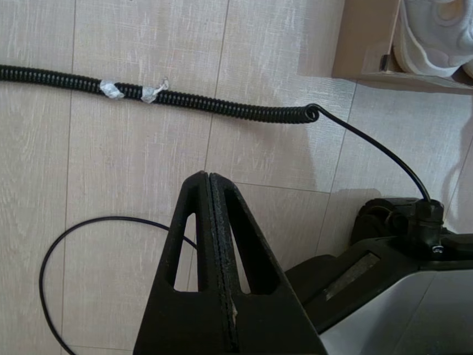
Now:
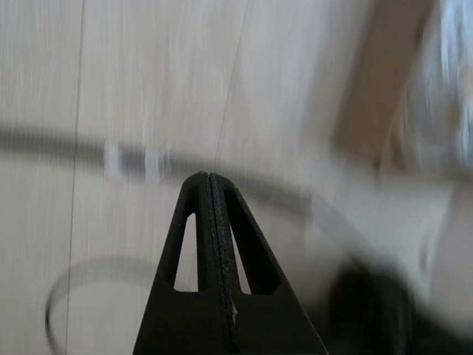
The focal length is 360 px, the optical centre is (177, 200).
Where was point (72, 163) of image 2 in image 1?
[69, 92]
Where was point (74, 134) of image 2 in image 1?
[70, 64]
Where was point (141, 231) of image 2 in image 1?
[142, 172]
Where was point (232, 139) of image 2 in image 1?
[231, 65]
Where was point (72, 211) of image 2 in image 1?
[69, 151]
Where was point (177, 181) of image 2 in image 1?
[176, 112]
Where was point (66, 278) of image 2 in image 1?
[63, 230]
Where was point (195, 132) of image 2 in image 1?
[193, 58]
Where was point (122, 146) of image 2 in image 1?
[119, 76]
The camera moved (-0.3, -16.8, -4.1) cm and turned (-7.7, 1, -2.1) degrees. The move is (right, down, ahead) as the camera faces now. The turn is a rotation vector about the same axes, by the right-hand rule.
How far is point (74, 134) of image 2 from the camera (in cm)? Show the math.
In image 1: (70, 64)
Lens distortion: small
Corrected for the turn = (70, 64) rotated by (7.7, -1, 2.1) degrees = (62, 0)
Shift in y = 0 - 134 = -134 px
Pixels from centre = 0 - 200 = -200 px
Depth = (focal length × move down - pixels from centre × move ahead) / shift = (360 × (-16.8) - (-200) × (-4.1)) / (-134) = (-6048 - 820) / (-134) = -6868 / (-134) = 51.3 cm
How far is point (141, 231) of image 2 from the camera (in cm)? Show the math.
In image 1: (142, 172)
Lens distortion: small
Corrected for the turn = (142, 172) rotated by (7.7, -1, 2.1) degrees = (137, 121)
Shift in y = 121 - 231 = -110 px
Pixels from centre = 121 - 200 = -79 px
Depth = (focal length × move down - pixels from centre × move ahead) / shift = (360 × (-16.8) - (-79) × (-4.1)) / (-110) = (-6048 - 323.9) / (-110) = -6371.9 / (-110) = 57.9 cm
